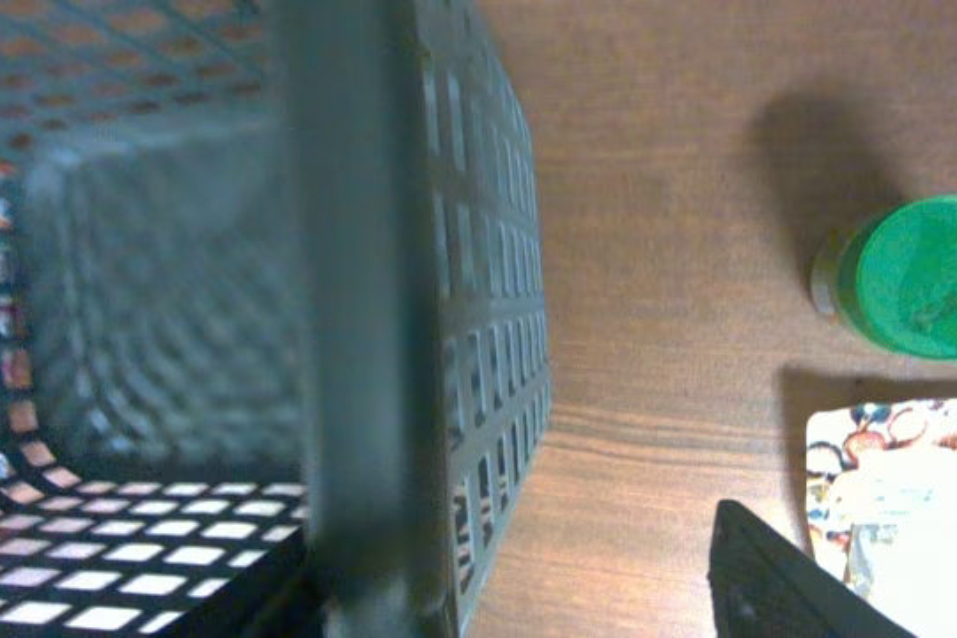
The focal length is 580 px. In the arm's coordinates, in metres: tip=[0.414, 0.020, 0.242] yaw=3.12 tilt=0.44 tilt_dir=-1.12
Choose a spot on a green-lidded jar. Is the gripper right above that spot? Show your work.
Green-lidded jar: at (927, 282)
Spot straight below the gripper: (630, 362)
Error right in the picture: about 0.122 m
Error up in the picture: about 0.045 m
Picture right, in the arm's axes = (cos(yaw), sin(yaw)) = (cos(3.12), sin(3.12)) = (-1.000, 0.022)
Picture up, in the arm's axes = (-sin(yaw), cos(yaw)) = (-0.022, -1.000)
Move = error right * picture right + error up * picture up = 0.122 * (-1.000, 0.022) + 0.045 * (-0.022, -1.000) = (-0.123, -0.042) m
Goal = tip + move = (0.414, 0.020) + (-0.123, -0.042) = (0.291, -0.022) m
Distance to move = sqrt((-0.123)^2 + (-0.042)^2) = 0.130 m
Lined up (within 0.02 m)? 0.130 >= 0.02, so no
